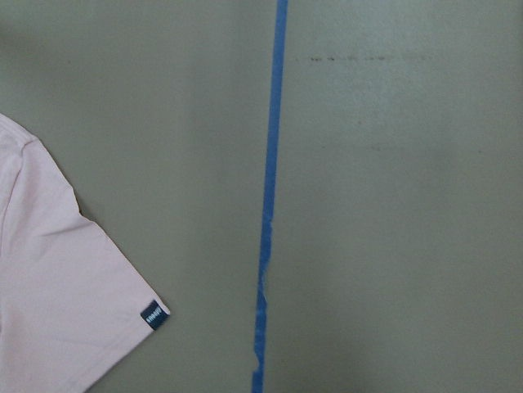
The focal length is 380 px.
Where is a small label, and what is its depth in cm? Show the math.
Position in the image: (153, 314)
Opposite edges: (147, 308), (162, 323)
Apparent span = √((162 - 147)² + (323 - 308)²) = 21 px
True span ≈ 1.9 cm
Distance from the camera = focal length × true span / apparent span = 380 × 1.9 / 21 = 34.4 cm
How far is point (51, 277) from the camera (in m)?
0.36
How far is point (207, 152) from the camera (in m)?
0.35
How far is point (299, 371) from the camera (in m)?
0.32
